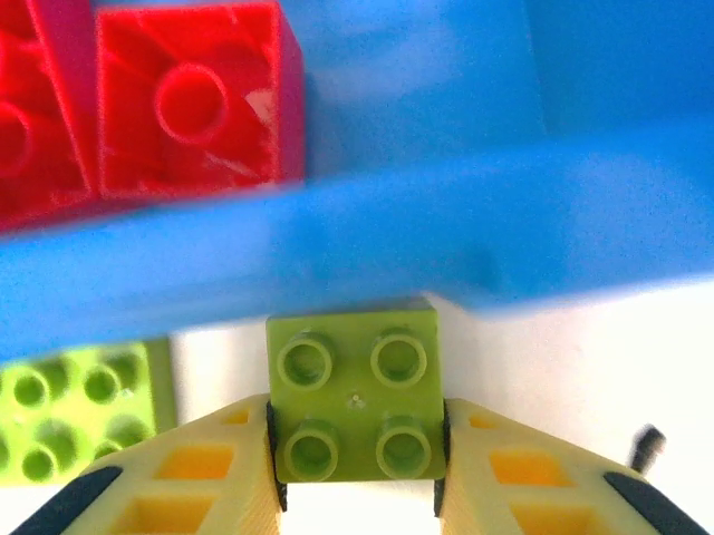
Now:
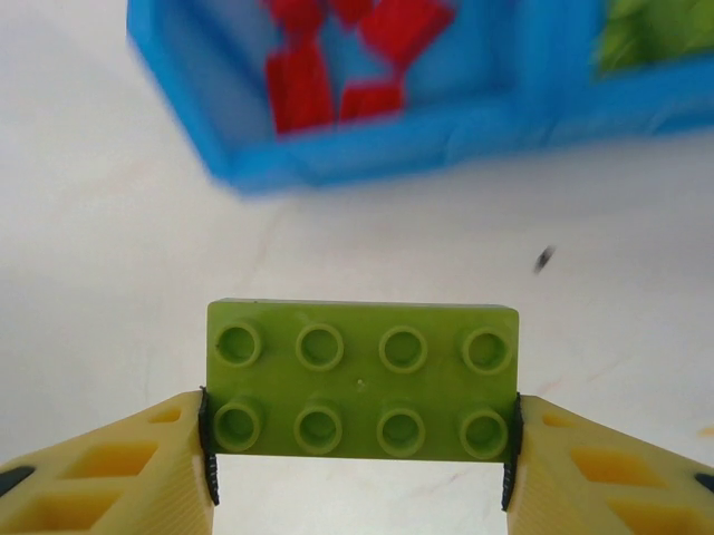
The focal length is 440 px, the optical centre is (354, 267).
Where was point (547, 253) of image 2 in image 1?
[649, 440]
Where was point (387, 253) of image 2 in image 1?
hidden
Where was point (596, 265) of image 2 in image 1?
out of view
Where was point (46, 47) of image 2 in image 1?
out of view
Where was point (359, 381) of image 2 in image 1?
moved
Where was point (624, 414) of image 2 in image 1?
out of view
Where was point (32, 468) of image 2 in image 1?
on the gripper
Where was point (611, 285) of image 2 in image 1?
out of view
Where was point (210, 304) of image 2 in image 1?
moved
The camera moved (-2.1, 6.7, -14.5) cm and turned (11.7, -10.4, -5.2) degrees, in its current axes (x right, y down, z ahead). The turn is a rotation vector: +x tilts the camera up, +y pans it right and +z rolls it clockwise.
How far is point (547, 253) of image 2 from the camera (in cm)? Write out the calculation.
Same point in image 1: (649, 440)
Lens distortion: small
Corrected for the turn = (649, 440) rotated by (-11.7, 10.4, 5.2) degrees = (808, 638)
Disparity in y = 638 - 253 = 385 px
Pixels from centre = 638 - 267 = 371 px
Depth = (focal length * move down - pixels from centre * move ahead) / disparity = (440 * 6.7 - 371 * (-14.5)) / 385 = (2948 - (-5379.5)) / 385 = 8327.5 / 385 = 21.6 cm
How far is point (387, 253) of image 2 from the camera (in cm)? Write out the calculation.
Same point in image 1: hidden, so can't triangulate
Estimated depth ~ 23.6 cm
